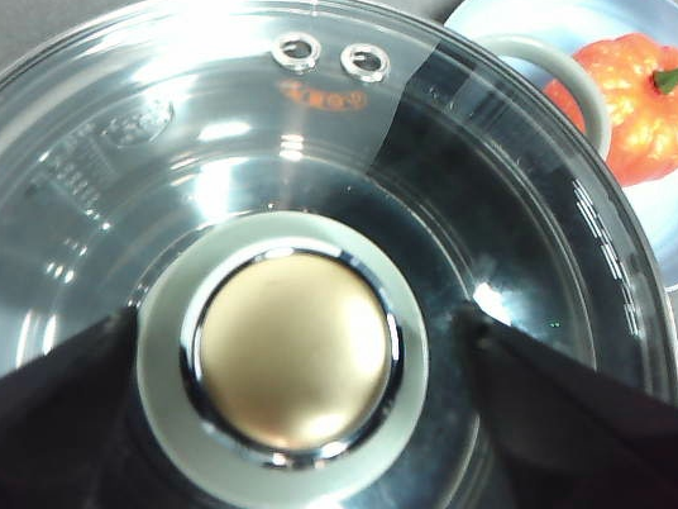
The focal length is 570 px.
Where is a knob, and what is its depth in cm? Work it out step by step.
Location: (297, 355)
Edge pixels: (236, 429), (354, 272)
Span in pixels = √((354 − 236)² + (429 − 272)²) = 196 px
Physical span ≈ 3.9 cm
Distance from the camera = focal length × physical span ÷ span in pixels = 570 × 3.9 ÷ 196 = 11.3 cm
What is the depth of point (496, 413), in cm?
11.1
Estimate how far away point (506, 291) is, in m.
0.197
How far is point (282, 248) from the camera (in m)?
0.125
